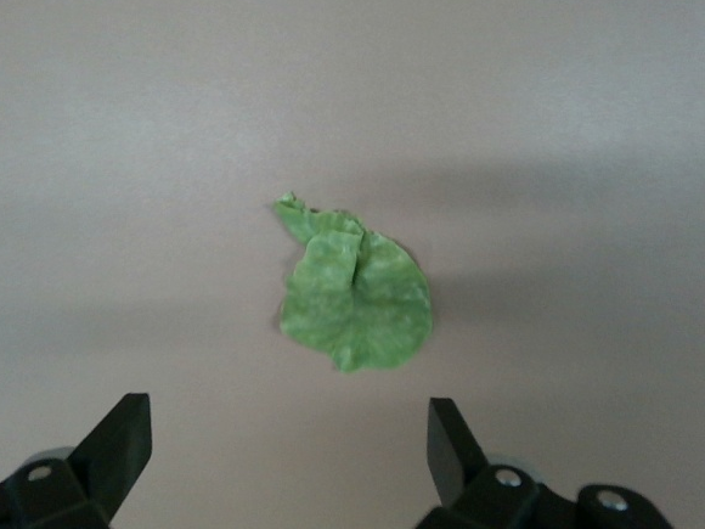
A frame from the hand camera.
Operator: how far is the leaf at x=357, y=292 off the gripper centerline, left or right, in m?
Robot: 0.038 m to the right, roughly.
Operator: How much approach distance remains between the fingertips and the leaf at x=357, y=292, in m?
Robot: 0.179 m in the pointing direction.
